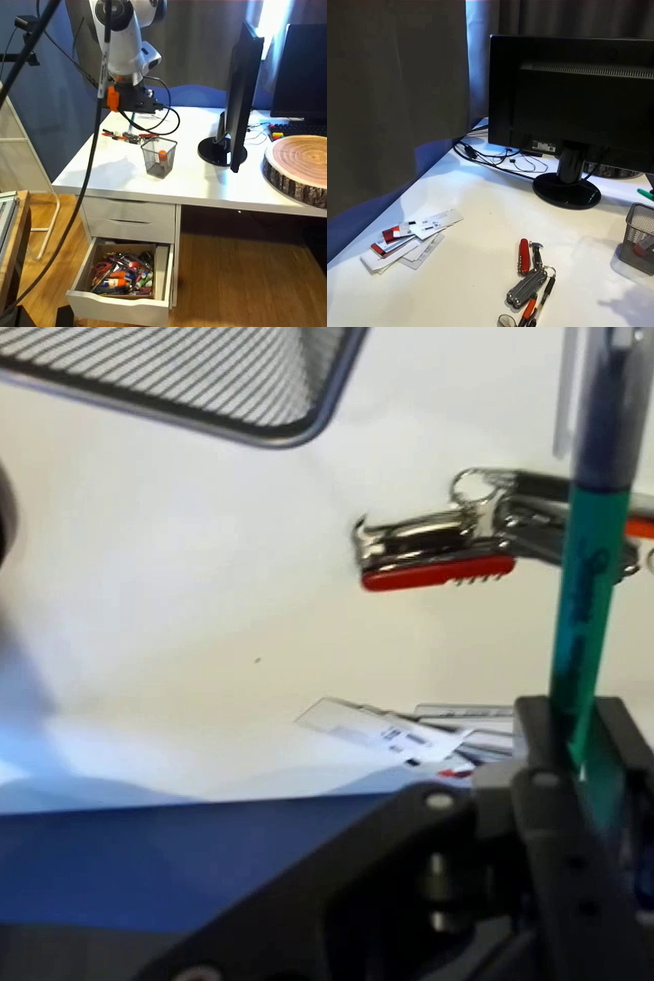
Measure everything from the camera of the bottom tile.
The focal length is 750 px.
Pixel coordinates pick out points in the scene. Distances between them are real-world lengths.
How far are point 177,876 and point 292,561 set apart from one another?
16.54 inches

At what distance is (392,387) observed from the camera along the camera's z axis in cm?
33.0

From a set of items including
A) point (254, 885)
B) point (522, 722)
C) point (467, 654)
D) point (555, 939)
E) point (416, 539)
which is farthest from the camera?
point (254, 885)

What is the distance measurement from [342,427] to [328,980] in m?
0.299

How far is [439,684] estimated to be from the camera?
559 mm

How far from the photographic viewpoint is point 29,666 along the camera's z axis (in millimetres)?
541

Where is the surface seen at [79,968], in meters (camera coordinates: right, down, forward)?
(-0.185, 0.239, 0.600)

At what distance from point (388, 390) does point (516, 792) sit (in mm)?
251

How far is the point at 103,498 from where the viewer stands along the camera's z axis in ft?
1.300

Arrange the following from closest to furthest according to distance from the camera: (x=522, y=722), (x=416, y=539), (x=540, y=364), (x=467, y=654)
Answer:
1. (x=522, y=722)
2. (x=540, y=364)
3. (x=416, y=539)
4. (x=467, y=654)

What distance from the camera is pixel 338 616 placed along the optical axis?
1.582ft

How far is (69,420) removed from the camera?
35.4 centimetres

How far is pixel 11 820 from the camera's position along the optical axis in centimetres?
78.5

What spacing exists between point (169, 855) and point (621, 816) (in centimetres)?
67.2

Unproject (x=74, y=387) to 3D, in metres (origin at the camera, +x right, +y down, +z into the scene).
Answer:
(-0.065, -0.070, 0.209)

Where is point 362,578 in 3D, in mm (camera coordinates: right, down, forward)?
(21, -42, 425)

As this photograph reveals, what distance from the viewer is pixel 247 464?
372 mm

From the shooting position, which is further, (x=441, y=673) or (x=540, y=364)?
(x=441, y=673)

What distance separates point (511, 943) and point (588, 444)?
3.23 inches

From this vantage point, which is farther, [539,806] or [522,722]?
[522,722]

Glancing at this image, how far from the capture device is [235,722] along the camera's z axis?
0.617 m

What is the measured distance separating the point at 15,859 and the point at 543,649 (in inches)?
21.47

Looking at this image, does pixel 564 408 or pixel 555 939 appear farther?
pixel 564 408
